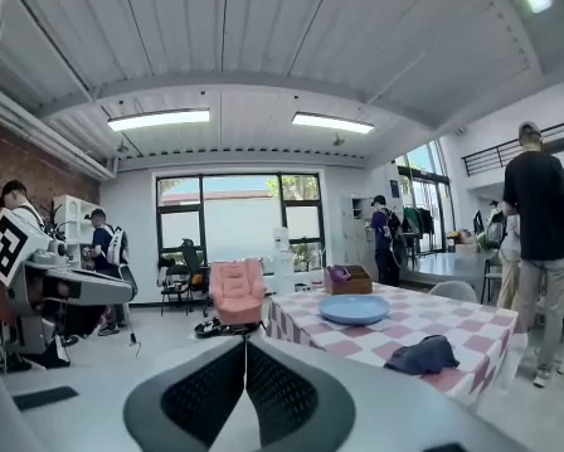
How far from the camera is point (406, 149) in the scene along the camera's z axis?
11.227ft

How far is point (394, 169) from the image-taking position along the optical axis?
4.923 m

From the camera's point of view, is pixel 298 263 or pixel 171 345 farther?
pixel 298 263

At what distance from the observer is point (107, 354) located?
1.217 m

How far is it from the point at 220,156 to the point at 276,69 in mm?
2030

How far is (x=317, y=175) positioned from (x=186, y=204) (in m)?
3.010

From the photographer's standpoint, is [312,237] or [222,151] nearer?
[222,151]

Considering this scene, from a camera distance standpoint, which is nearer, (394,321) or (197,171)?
(394,321)

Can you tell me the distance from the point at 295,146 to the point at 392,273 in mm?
2924

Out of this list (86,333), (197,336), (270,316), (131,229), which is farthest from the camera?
(131,229)

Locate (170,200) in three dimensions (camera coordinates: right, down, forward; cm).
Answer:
(-222.5, -54.9, 342.7)

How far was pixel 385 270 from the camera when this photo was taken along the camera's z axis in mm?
2955

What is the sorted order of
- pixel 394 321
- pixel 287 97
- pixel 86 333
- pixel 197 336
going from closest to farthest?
pixel 86 333 < pixel 394 321 < pixel 197 336 < pixel 287 97

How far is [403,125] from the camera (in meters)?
3.092

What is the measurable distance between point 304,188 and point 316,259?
5.419ft

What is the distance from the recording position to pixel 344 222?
3.738 meters

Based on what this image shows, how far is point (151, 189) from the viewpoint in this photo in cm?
312.2

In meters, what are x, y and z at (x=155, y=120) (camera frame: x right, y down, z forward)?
(-1.367, -1.239, 1.723)

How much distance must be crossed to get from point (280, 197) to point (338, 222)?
132.3 cm

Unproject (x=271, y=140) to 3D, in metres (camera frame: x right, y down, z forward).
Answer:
(-0.164, -1.573, 3.380)

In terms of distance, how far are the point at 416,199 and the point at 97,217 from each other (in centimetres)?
708.7

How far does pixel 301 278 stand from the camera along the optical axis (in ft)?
12.140

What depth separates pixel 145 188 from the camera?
308.1 centimetres
